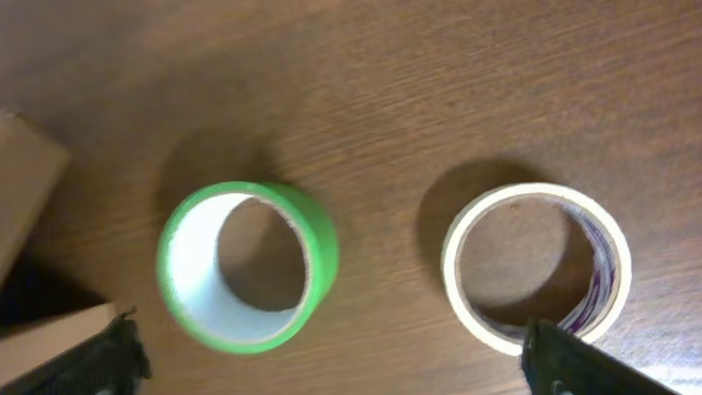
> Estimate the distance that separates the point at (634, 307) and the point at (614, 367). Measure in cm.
19.2
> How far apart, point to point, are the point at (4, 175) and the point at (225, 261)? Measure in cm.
13.3
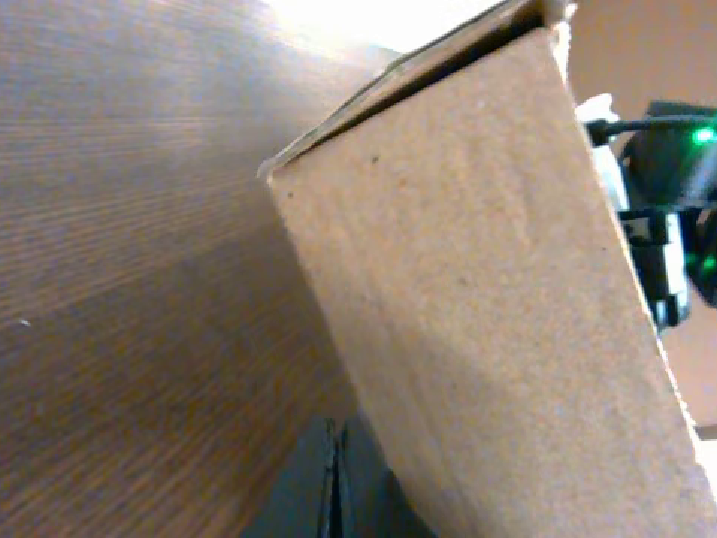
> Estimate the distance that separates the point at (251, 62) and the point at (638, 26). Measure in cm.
73.6
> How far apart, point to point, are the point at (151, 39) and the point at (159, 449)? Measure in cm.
17.9
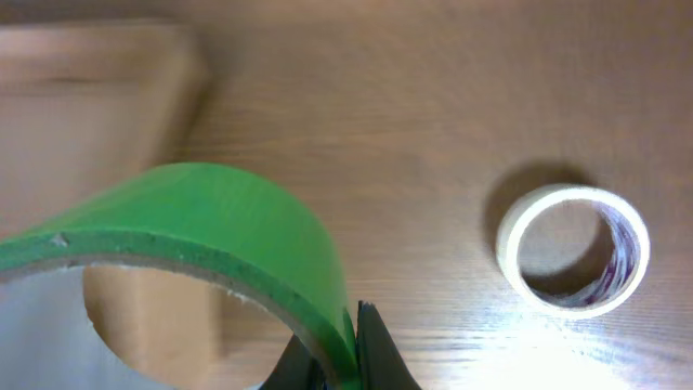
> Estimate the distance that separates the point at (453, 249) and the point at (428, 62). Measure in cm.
14.0
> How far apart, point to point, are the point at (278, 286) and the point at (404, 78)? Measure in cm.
22.2
